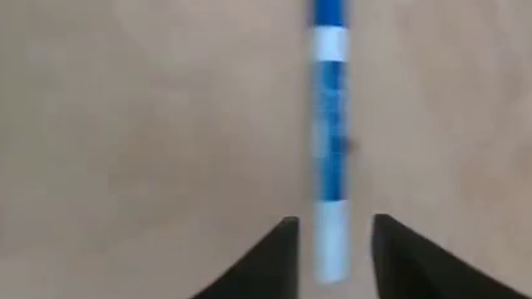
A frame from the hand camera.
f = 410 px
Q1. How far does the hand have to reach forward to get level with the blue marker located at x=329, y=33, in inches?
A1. 2.1 inches more.

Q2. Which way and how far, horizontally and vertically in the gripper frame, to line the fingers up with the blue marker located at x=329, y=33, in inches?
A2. It's 0.1 inches right and 1.8 inches up.

